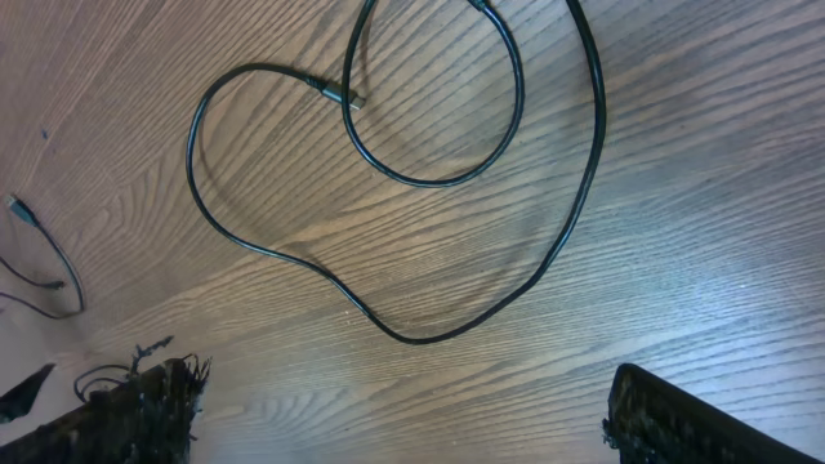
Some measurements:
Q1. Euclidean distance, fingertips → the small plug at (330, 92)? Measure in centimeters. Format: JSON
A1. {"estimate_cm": 23.9}

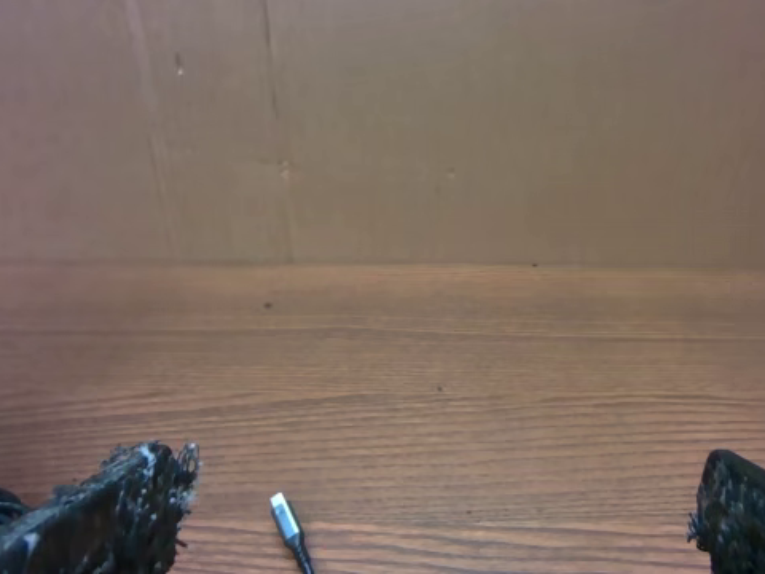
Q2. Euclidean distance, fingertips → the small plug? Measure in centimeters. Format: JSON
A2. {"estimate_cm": 23.9}

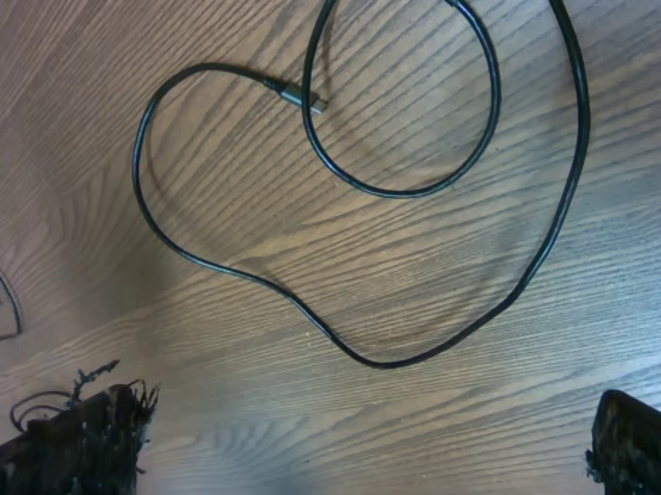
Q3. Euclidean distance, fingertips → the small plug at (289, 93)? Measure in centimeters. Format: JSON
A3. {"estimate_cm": 23.9}

